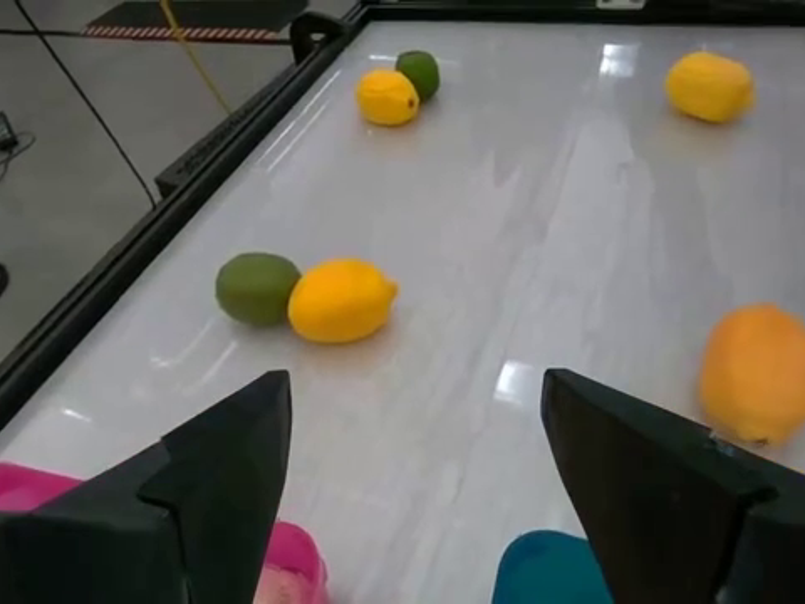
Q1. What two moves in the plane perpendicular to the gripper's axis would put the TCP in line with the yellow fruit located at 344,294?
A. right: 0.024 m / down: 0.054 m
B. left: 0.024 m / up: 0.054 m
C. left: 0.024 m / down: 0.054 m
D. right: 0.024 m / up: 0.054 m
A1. C

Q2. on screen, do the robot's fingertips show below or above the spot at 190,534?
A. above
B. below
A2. A

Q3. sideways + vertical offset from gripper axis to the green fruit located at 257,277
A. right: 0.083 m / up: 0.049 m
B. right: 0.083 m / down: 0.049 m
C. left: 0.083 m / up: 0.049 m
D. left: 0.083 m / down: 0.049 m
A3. D

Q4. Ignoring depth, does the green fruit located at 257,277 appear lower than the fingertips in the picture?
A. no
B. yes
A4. A

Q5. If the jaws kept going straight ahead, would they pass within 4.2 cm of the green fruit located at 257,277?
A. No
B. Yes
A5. A

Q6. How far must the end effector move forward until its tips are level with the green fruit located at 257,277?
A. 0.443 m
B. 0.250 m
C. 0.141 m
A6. B

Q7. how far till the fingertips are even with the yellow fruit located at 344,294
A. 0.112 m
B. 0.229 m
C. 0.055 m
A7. B

